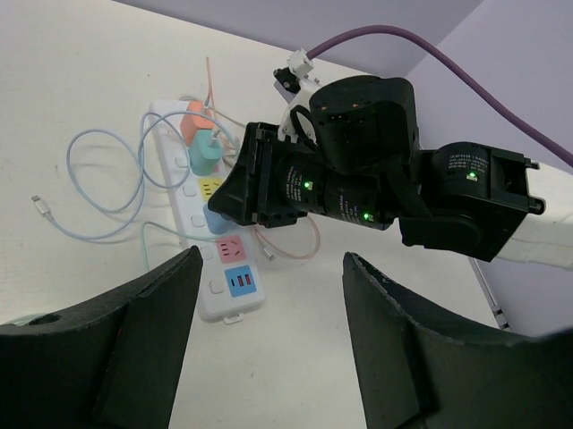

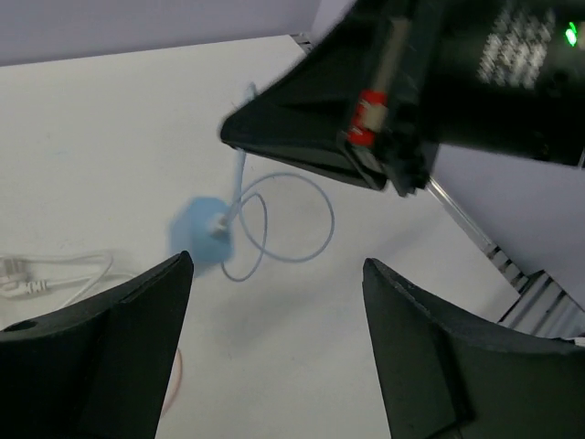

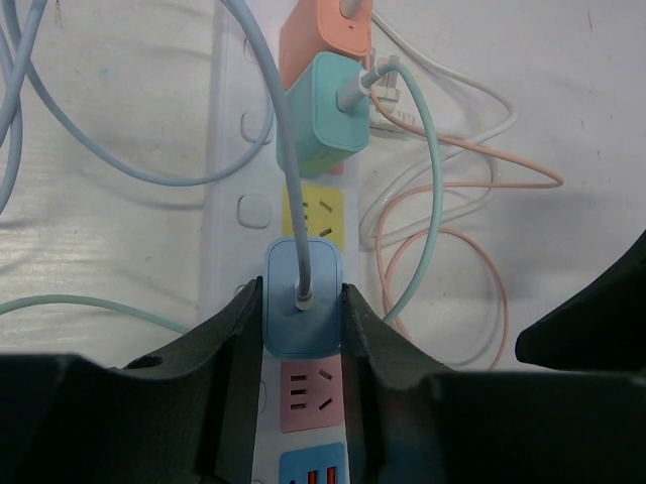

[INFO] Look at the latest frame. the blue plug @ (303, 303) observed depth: 0.138 metres.
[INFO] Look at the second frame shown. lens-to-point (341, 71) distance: 0.155 metres.
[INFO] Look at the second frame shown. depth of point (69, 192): 0.444 metres.
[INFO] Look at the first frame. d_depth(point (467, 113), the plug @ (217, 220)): 0.377 metres.
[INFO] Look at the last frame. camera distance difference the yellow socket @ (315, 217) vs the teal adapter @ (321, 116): 0.036 metres.
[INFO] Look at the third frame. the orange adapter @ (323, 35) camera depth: 0.167 metres.
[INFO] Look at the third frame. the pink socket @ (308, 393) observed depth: 0.184 metres.
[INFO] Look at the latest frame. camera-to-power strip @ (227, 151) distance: 0.190 metres.
